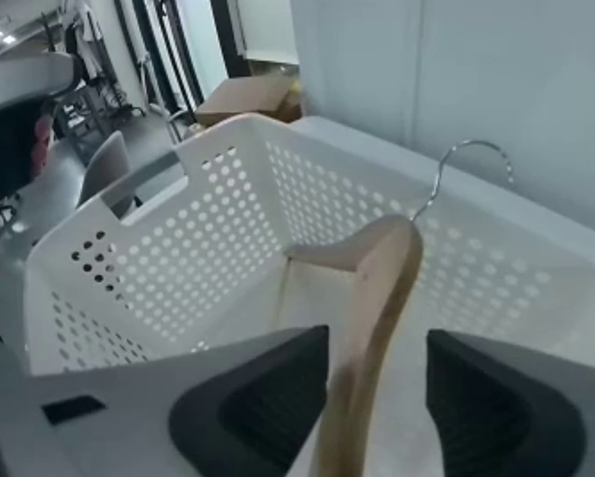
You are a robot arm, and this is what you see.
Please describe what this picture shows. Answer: A wooden clothes hanger with a metal hook is positioned between the dark-tipped fingers of a gripper, in front of a white perforated basket.
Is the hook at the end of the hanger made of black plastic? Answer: No, it is shiny, silver-coloured metal.
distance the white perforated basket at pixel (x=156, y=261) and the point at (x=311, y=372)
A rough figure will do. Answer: Approximately 25 centimeters
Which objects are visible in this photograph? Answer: A hanger, a basket, gripper fingers and a cardboard box.
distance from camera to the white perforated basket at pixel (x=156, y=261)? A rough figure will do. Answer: Approximately 29 centimeters
